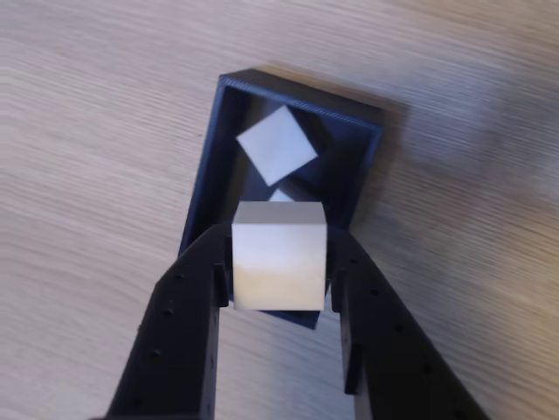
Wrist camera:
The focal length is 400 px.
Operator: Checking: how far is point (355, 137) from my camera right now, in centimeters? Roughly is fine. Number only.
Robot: 15
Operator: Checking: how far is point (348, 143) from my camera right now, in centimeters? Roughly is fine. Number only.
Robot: 15
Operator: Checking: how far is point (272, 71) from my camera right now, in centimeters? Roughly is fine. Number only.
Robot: 15
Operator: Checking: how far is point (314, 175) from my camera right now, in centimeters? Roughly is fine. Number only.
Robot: 16
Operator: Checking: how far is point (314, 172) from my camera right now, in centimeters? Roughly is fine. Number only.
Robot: 16
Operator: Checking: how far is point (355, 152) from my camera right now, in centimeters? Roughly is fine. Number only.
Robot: 15
